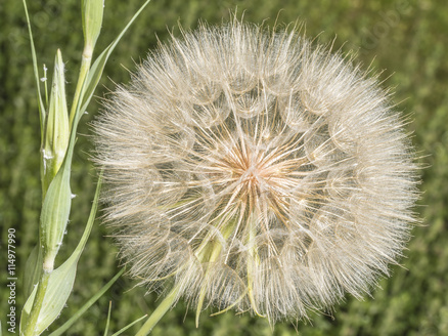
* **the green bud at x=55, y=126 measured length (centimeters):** 3.8
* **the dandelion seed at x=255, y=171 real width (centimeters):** 9.2
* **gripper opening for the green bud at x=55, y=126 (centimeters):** 0.7
